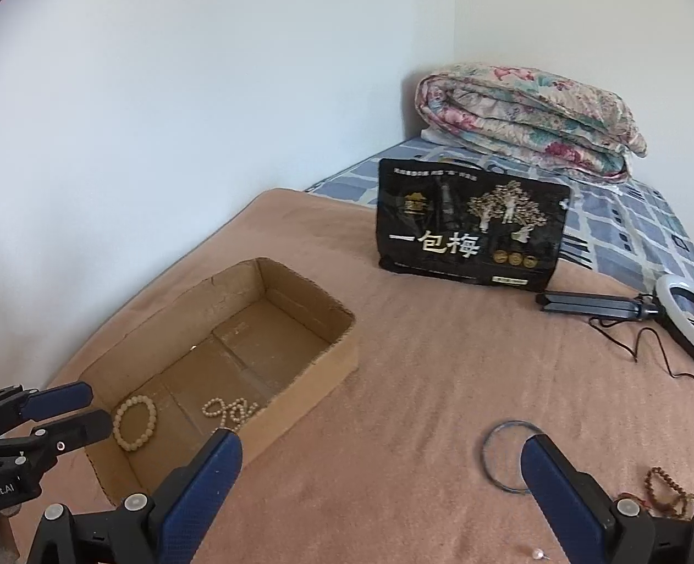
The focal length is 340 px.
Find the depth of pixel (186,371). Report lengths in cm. Around 32.8 cm
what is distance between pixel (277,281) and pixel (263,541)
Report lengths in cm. Around 26.7 cm
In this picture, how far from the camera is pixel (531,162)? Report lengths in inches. Around 36.0 in
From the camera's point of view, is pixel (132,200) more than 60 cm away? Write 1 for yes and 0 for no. 0
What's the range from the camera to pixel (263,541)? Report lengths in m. Around 0.195 m
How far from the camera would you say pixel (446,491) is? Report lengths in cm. Around 22.0 cm
